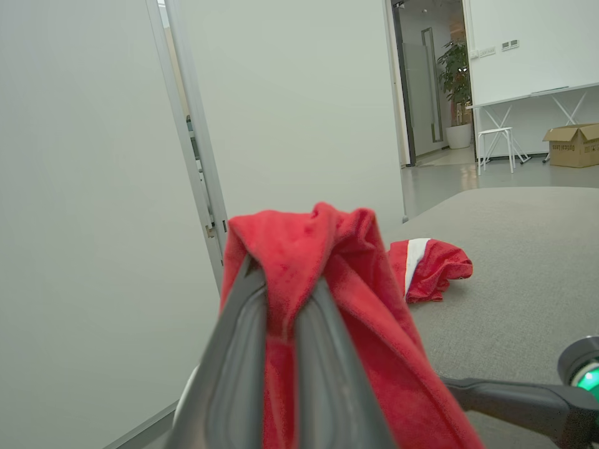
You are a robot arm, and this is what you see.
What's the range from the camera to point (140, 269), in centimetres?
About 70.8 centimetres

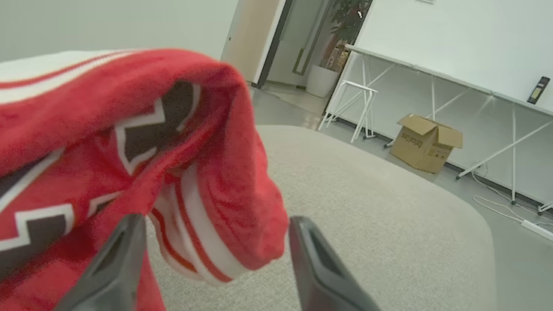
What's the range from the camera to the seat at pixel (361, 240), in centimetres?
About 39.4 centimetres

